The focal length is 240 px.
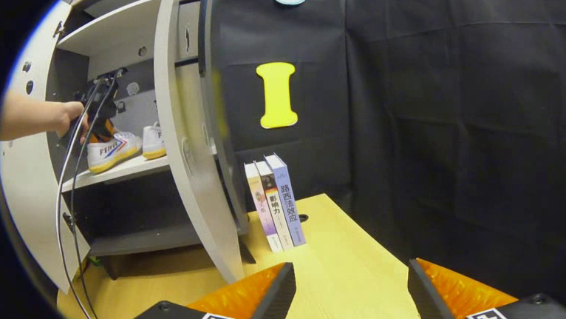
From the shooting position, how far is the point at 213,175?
409 millimetres

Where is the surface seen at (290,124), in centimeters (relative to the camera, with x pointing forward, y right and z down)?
(89.6, 2.4, -15.0)

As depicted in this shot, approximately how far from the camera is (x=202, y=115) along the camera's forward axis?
0.399m

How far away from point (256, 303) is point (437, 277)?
0.312 feet

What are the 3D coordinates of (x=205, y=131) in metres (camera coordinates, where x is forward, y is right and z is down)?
(0.423, -0.147, -0.058)

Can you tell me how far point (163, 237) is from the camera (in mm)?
488

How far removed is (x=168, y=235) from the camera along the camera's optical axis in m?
0.498

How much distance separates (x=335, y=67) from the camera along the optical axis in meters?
0.904

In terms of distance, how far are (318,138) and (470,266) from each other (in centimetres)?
81.0

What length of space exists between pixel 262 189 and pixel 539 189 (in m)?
0.709

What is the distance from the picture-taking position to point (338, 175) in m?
1.018

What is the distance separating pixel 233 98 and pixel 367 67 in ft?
1.719

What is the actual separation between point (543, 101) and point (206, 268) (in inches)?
38.15

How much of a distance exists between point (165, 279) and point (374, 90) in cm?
97.8

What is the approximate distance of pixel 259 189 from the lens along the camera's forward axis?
53.6 cm

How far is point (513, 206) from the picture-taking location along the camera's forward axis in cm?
39.4

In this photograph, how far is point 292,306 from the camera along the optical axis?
374mm

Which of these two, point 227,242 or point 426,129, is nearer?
point 227,242

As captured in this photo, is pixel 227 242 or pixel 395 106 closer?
pixel 227 242

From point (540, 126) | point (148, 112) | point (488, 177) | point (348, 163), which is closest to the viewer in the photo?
point (540, 126)

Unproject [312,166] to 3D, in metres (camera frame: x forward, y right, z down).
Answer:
(0.966, 0.123, 0.035)

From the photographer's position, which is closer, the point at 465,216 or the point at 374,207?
the point at 465,216

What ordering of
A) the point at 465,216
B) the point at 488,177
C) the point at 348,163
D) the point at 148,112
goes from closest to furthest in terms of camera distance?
the point at 488,177, the point at 465,216, the point at 148,112, the point at 348,163
